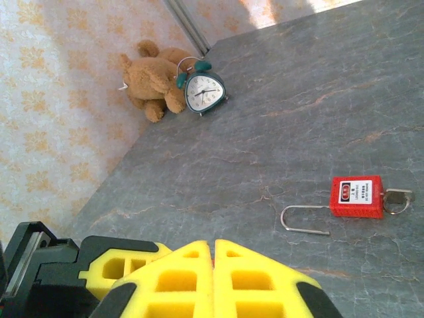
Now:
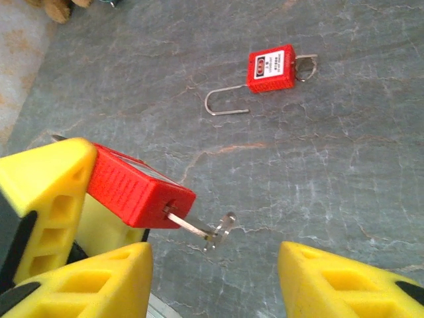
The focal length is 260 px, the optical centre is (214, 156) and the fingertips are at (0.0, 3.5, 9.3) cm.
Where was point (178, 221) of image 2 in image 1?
out of view
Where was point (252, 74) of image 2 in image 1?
[336, 198]
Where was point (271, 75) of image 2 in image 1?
[358, 203]
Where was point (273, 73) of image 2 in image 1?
[361, 201]
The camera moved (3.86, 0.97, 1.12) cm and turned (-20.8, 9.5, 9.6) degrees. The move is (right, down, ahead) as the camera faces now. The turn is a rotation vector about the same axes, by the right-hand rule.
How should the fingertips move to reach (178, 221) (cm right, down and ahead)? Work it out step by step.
In image 1: out of view, so can't triangulate
Depth ≈ 11.8 cm
Right of the camera = (x − centre x) × depth / focal length = (178 − 214) × 11.8 / 260 = -1.6 cm
Down from the camera = (y − centre y) × depth / focal length = (221 − 156) × 11.8 / 260 = 3.0 cm
Offset = (right, down, depth) − fingertips = (-1.6, 3.0, 11.8) − (0.0, 3.5, 9.3) = (-1.6, -0.5, 2.5) cm
Between the fingers? no
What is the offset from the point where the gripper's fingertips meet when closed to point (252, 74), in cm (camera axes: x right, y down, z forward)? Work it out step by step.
In image 1: (336, 198)
Lens distortion: small
Corrected for the turn = (336, 198) rotated by (20.8, -9.5, -9.6) degrees = (286, 86)
Disparity in x = 286 − 252 = 34 px
Pixels from centre = 286 − 214 = 72 px
Depth = (focal length × move right − pixels from centre × move ahead) / disparity = (260 × 3.86 − 72 × 1.12) / 34 = (1003.6 − 80.64) / 34 = 922.96 / 34 = 27.1 cm
Right of the camera = (x − centre x) × depth / focal length = (252 − 214) × 27.1 / 260 = 4.0 cm
Down from the camera = (y − centre y) × depth / focal length = (74 − 156) × 27.1 / 260 = -8.5 cm
Offset = (right, down, depth) − fingertips = (4.0, -8.5, 27.1) − (0.0, 3.5, 9.3) = (4.0, -12.0, 17.8) cm
Between the fingers? no
